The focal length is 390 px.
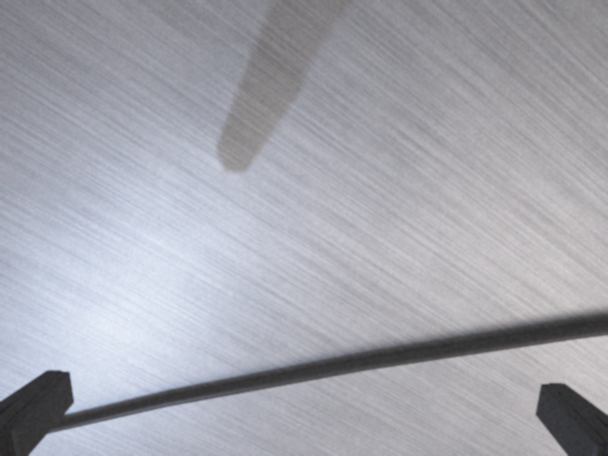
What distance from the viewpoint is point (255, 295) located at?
0.130 meters

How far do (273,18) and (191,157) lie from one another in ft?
0.137

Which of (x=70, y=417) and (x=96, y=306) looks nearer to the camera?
(x=96, y=306)

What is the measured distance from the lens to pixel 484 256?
116 millimetres

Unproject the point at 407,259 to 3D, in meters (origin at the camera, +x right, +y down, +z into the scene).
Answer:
(0.031, 0.010, 0.118)

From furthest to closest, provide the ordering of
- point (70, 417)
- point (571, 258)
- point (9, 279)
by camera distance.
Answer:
point (70, 417), point (9, 279), point (571, 258)

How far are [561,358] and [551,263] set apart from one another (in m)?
0.040

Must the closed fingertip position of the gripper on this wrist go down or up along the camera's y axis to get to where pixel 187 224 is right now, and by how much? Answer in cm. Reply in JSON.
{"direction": "up", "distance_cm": 4.0}

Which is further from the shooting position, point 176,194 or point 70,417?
point 70,417

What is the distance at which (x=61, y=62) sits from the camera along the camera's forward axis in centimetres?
9.9

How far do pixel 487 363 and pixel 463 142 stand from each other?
0.081 metres

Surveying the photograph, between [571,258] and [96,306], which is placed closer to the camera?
[571,258]

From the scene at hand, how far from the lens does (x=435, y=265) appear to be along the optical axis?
0.389ft

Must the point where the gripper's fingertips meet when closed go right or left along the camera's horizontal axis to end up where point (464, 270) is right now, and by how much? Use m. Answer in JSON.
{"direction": "right", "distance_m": 0.049}

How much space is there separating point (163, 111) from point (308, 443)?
14.4 centimetres

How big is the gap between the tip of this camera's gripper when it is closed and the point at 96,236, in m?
0.082

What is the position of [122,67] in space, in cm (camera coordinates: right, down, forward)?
(-4.6, -4.0, 9.8)

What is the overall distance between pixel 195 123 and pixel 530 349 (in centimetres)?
12.8

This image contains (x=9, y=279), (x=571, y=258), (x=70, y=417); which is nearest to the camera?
(x=571, y=258)

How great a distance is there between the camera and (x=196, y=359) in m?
0.148

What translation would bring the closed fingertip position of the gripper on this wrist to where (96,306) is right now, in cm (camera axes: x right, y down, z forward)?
(-7.4, -1.1, 4.7)

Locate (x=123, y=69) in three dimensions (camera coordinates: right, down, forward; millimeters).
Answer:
(-46, -40, 99)

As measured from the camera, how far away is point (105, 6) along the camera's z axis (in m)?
0.092

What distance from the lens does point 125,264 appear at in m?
0.129

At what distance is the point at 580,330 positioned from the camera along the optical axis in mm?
121

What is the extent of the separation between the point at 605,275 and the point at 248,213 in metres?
0.107

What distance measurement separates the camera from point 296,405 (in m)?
0.155
